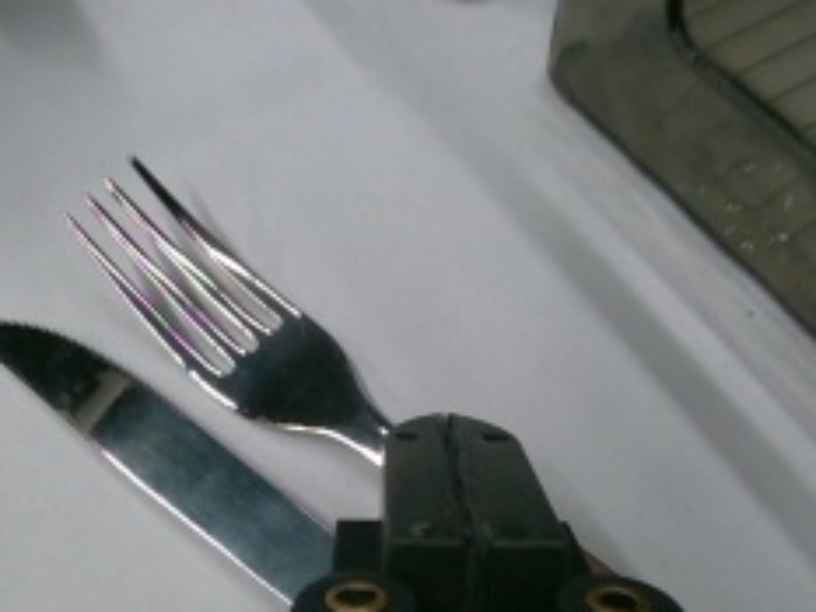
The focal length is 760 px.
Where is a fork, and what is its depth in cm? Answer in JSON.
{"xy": [246, 340], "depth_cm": 15.0}
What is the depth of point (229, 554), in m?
0.13
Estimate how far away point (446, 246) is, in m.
0.16
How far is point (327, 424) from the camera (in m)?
0.14
